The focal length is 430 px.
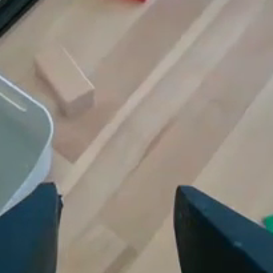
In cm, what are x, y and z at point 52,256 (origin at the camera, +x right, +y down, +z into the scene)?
(-1.8, 2.6, 9.1)

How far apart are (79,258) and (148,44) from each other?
0.731 ft

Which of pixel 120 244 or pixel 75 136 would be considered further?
pixel 75 136

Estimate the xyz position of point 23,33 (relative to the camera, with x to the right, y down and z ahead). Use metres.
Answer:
(-0.119, -0.107, 0.438)

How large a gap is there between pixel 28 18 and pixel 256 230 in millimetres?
414

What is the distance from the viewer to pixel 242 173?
0.401m

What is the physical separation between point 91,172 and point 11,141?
0.079 m

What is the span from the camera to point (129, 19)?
456 mm

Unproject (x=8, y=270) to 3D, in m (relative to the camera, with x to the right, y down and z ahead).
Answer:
(-0.019, 0.020, 0.062)

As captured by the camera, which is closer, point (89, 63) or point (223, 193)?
point (223, 193)

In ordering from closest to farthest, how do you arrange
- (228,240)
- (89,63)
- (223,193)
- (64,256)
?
1. (228,240)
2. (64,256)
3. (223,193)
4. (89,63)

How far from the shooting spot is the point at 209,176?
39.8cm

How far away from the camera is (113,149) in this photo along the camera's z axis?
39.9cm

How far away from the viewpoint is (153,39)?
0.448 m

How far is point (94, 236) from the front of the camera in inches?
14.46

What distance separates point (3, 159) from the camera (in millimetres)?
381

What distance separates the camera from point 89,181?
0.385 m

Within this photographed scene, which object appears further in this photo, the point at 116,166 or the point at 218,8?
the point at 218,8

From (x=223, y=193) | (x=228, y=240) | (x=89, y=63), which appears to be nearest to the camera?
(x=228, y=240)

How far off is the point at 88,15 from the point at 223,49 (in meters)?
0.143

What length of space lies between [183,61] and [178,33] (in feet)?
0.110

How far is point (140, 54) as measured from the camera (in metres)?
0.441

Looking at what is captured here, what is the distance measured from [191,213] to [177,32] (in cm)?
38.2
